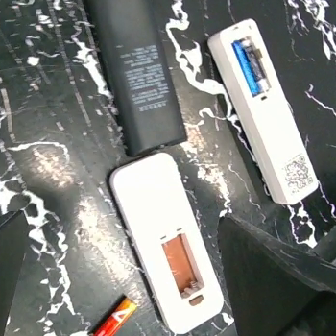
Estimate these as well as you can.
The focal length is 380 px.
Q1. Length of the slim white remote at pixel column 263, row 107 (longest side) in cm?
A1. 14.9 cm

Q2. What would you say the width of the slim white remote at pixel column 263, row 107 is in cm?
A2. 4.0 cm

